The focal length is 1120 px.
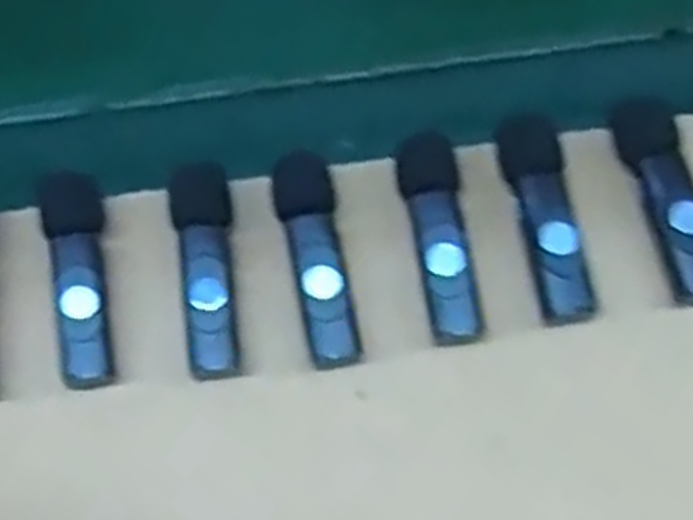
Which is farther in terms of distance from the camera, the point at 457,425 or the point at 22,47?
the point at 22,47

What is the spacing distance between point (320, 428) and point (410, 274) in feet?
0.177

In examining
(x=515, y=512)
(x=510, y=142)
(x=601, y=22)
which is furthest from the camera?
(x=601, y=22)

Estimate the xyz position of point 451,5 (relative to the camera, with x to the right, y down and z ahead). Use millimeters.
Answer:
(41, -100, 446)

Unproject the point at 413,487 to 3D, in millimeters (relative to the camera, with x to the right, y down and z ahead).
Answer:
(18, 63, 311)

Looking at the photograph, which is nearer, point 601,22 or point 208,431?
point 208,431

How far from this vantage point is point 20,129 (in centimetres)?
42.5

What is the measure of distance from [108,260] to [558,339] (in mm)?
135

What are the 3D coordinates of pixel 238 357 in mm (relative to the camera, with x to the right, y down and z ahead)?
(-31, 28, 324)

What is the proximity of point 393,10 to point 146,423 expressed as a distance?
20.7 cm

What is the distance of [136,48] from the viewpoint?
18.03 inches

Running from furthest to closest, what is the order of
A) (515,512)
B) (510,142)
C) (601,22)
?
(601,22) → (510,142) → (515,512)

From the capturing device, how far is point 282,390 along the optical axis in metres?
0.322

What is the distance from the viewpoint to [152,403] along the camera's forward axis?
0.321 m

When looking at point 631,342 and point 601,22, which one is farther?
point 601,22

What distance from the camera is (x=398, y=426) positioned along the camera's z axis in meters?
0.318

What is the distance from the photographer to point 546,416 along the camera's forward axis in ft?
1.050

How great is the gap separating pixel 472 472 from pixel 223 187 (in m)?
0.113

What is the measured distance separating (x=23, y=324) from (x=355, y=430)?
102mm

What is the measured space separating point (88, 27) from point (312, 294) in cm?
20.5

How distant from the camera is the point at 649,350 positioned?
12.89 inches

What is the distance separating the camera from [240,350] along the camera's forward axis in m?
0.324

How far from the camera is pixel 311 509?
31.0cm
